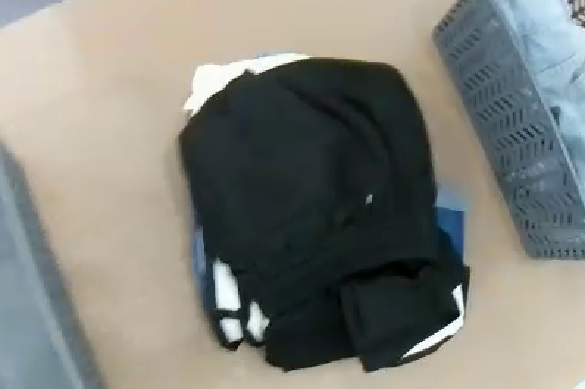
### To get to the black cloth at (x=307, y=154) in this view, which way must the grey basket at (x=481, y=52) slide, left or right?
A: left
B: right
A

### Based on the photo, is the black cloth at (x=307, y=154) narrow enough to grip with fingers that open to 0.08 m?
A: No
B: Yes
A

### With respect to the black cloth at (x=307, y=154), does the grey basket at (x=481, y=52) appear down or up in the frame?
A: down
B: up
B

